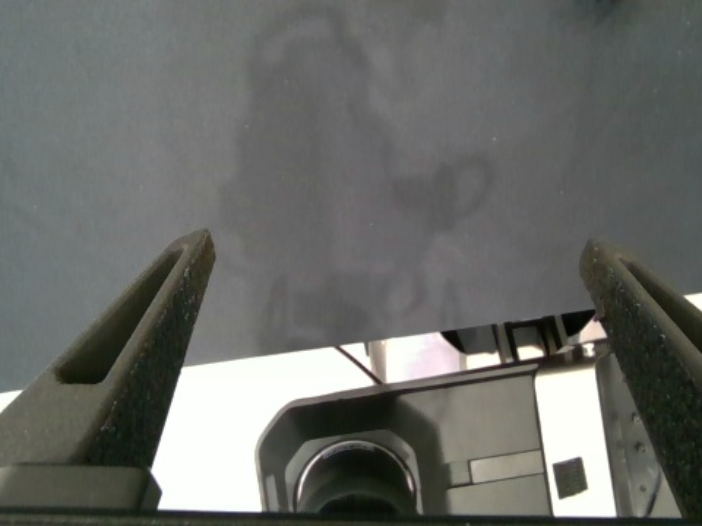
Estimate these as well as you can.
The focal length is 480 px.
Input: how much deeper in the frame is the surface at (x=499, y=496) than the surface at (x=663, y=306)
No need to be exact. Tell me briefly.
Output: About 28 cm.
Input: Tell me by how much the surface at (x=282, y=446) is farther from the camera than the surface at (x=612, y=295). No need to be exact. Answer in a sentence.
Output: Depth difference is 27 cm.
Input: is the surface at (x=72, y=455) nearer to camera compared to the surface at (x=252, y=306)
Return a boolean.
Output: true
